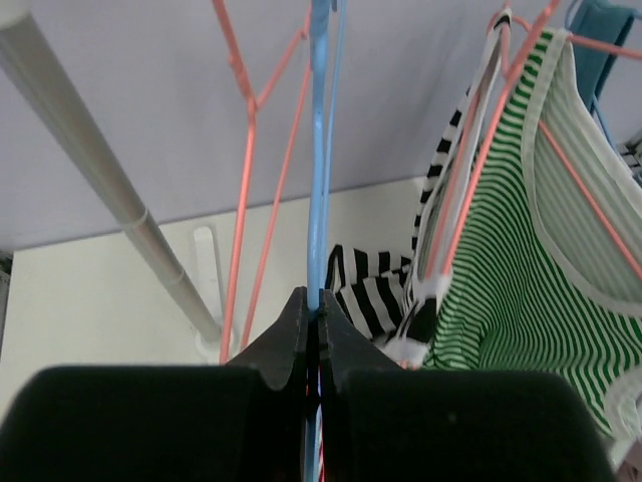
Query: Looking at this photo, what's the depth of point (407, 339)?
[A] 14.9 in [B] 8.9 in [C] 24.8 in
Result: B
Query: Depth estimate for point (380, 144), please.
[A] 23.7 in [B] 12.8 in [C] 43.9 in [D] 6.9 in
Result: A
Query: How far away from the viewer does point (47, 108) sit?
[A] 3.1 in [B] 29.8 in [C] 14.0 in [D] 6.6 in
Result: D
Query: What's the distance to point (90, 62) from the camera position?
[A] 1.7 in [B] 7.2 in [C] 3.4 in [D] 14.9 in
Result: D
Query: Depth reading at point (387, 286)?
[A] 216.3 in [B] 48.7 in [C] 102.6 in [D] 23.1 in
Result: D
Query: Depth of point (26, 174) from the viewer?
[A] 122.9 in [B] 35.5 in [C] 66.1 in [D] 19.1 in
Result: D
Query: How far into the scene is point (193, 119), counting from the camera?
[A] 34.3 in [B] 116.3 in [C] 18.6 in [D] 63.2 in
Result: C
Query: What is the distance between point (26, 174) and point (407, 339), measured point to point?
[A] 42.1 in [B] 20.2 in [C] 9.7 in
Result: B
